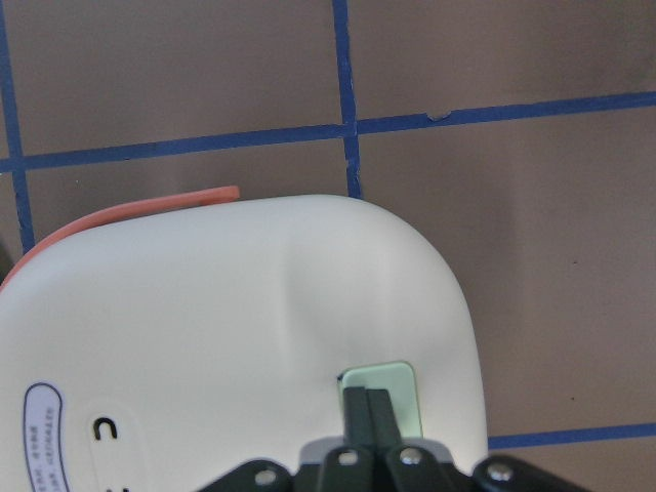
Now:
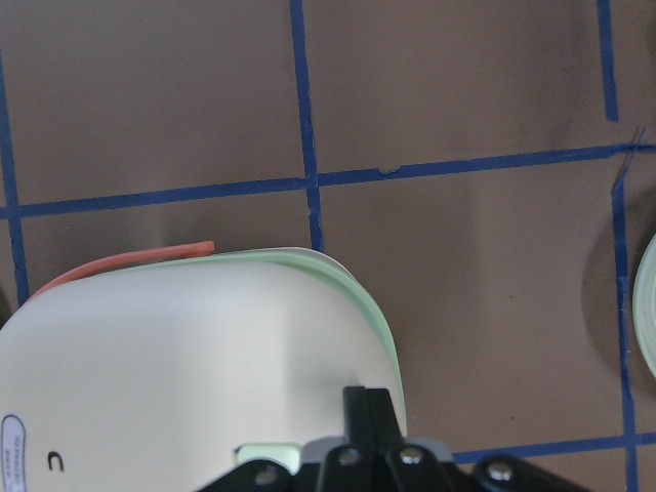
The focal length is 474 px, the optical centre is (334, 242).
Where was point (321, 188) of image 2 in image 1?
[360, 136]
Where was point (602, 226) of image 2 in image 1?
out of view
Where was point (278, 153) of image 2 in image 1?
[311, 96]
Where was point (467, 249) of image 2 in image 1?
[527, 207]
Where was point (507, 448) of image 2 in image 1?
[566, 431]
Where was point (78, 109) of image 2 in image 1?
[86, 46]
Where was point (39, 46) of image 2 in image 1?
out of view
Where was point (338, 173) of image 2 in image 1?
[380, 119]
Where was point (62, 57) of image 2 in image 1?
out of view
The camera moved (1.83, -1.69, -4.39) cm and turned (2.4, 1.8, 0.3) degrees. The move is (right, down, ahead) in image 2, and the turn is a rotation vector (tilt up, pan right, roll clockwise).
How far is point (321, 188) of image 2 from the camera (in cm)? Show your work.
In image 1: (360, 136)
Lens distortion: small
Corrected for the turn = (360, 136) rotated by (-2.4, -1.8, -0.3) degrees = (344, 157)
Parallax in y = 157 − 188 = -31 px
Pixels from centre = 157 − 242 = -85 px
Depth = (focal length × move down − pixels from centre × move ahead) ÷ parallax = (474 × (-1.69) − (-85) × (-4.39)) ÷ (-31) = (-801.06 − 373.15) ÷ (-31) = -1174.21 ÷ (-31) = 37.9 cm
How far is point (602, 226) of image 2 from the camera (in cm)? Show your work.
In image 1: out of view, so can't triangulate
Estimated depth ≈ 38.5 cm
